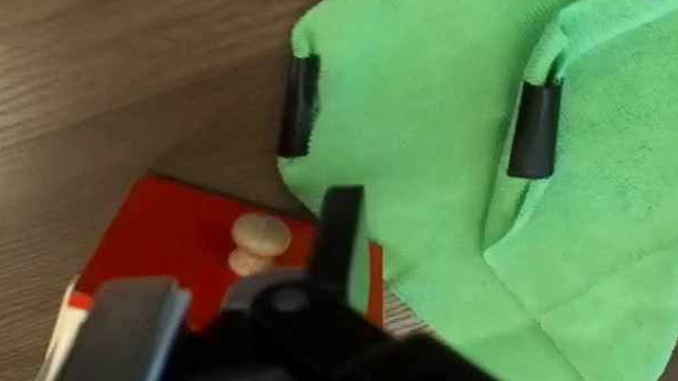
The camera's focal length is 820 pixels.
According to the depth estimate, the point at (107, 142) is 39.9 cm from the camera.
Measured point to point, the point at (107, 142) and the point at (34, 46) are 5.2 cm apart.
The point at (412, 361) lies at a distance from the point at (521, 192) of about 29.0 cm.
